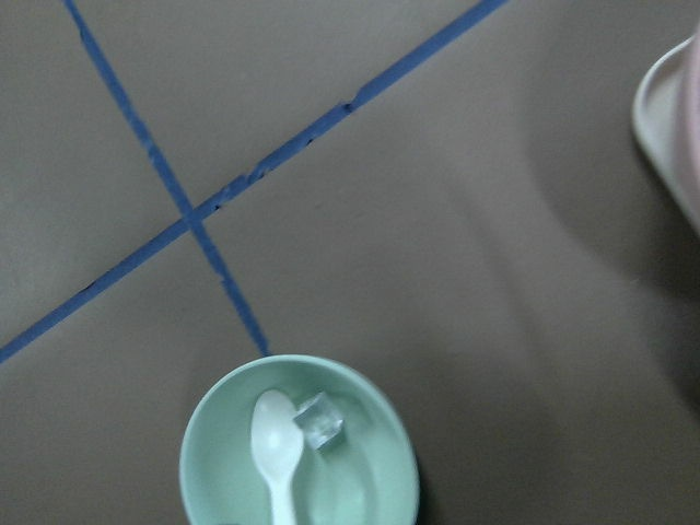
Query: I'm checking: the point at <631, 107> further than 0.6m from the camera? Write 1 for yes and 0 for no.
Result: 0
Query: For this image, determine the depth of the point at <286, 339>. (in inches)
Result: Approximately 12.9in.
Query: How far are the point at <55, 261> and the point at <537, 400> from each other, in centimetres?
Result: Approximately 34.0cm.
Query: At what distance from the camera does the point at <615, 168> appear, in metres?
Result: Approximately 0.281m.
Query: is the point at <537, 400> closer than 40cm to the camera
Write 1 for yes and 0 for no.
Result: 1
